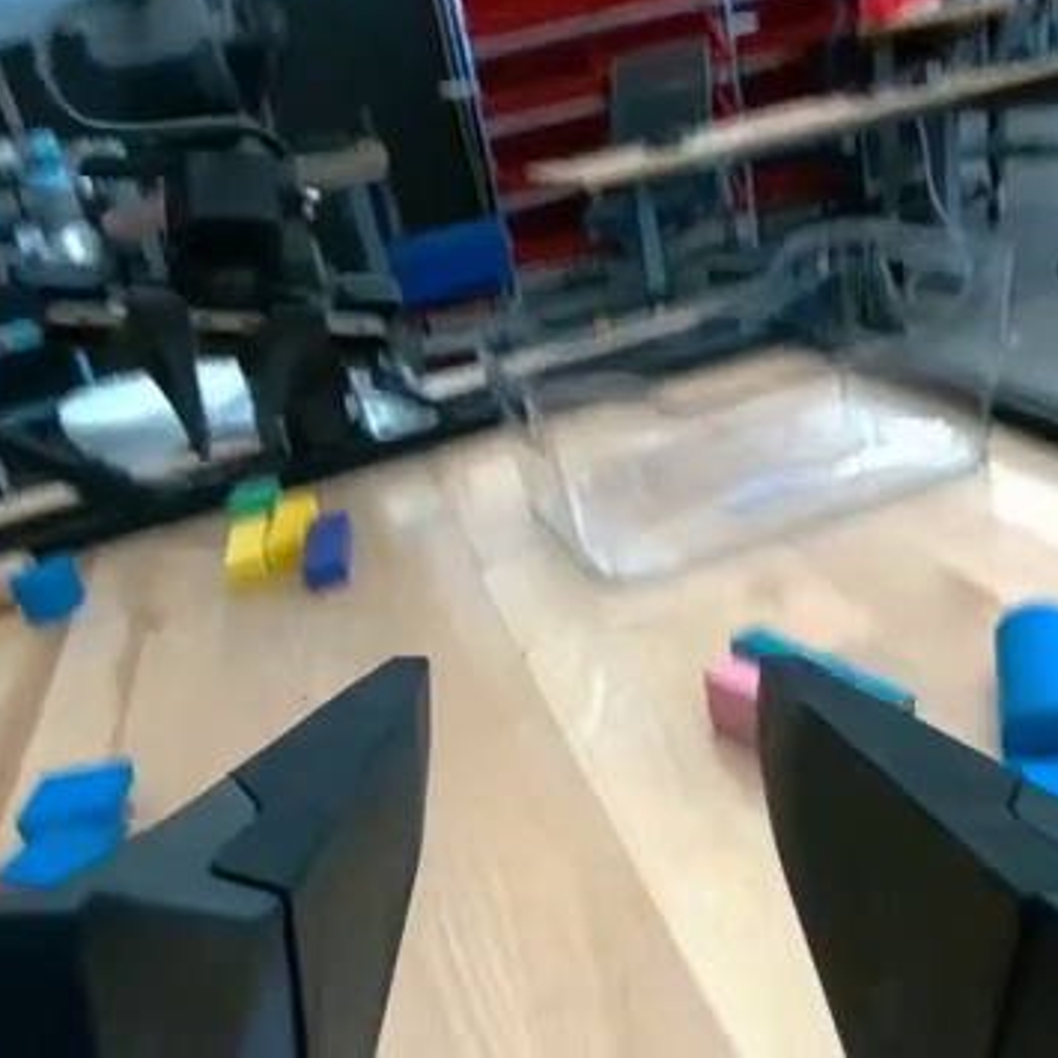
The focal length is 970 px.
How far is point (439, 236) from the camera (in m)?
3.54
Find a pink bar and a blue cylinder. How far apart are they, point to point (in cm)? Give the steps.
Pink bar: at (731, 680), depth ~ 34.7 cm
Blue cylinder: at (1044, 654), depth ~ 31.5 cm
Gap across the image ~ 9.7 cm
Depth gap = 34.7 - 31.5 = 3.2 cm
Straight-line distance = sqrt(gap across the image**2 + depth gap**2) = sqrt(9.7**2 + 3.2**2) = 10.2 cm
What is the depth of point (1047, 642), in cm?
32.0
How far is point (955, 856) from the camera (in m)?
0.07
